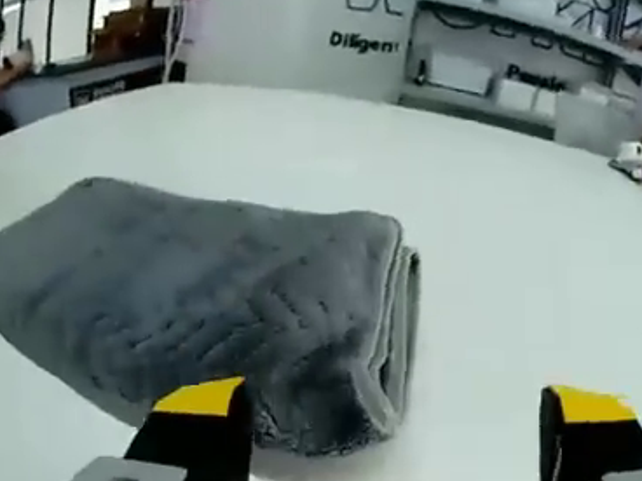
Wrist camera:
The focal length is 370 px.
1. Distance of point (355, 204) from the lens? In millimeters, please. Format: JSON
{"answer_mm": 373}
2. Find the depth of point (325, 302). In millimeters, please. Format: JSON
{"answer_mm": 181}
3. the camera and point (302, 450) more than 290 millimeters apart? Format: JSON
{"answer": false}
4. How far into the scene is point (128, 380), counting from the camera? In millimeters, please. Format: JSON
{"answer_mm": 154}
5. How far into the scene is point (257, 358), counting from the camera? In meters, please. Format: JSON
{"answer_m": 0.149}
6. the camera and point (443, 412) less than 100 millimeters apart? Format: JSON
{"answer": false}
